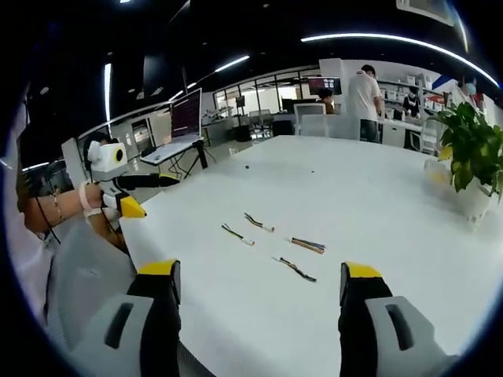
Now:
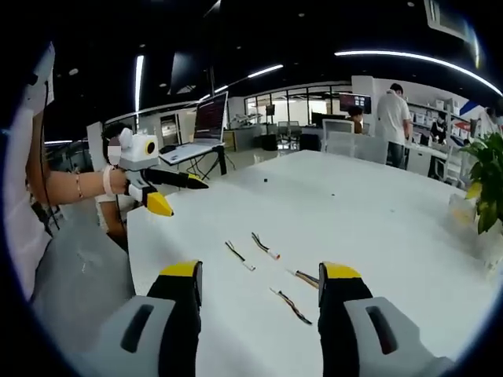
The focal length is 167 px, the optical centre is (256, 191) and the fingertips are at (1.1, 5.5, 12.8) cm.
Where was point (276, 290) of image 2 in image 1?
[277, 258]
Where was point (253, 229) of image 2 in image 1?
[245, 210]
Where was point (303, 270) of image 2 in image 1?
[297, 237]
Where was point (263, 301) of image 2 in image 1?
[266, 269]
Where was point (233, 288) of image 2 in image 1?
[237, 263]
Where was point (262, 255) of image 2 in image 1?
[257, 230]
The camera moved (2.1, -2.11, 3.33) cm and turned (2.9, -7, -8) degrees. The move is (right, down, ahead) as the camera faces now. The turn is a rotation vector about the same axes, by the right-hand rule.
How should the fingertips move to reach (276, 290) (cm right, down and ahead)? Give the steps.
Same point in image 1: (277, 258)
Lens distortion: too large to triangulate
Estimated depth ~ 23.2 cm
Right of the camera ~ 3.1 cm
Down from the camera ~ 16.0 cm
From the fingertips = (right, down, depth) - fingertips = (3.1, 16.0, 23.2) - (1.1, 5.5, 12.8) = (2.0, 10.5, 10.4) cm
Is that point where the fingertips would close? no
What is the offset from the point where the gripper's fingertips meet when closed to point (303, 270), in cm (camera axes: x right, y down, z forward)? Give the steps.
Same point in image 1: (297, 237)
Lens distortion: too large to triangulate
Estimated depth ~ 26.6 cm
Right of the camera ~ 8.3 cm
Down from the camera ~ 14.0 cm
From the fingertips = (right, down, depth) - fingertips = (8.3, 14.0, 26.6) - (1.1, 5.5, 12.8) = (7.2, 8.5, 13.8) cm
Is that point where the fingertips would close? no
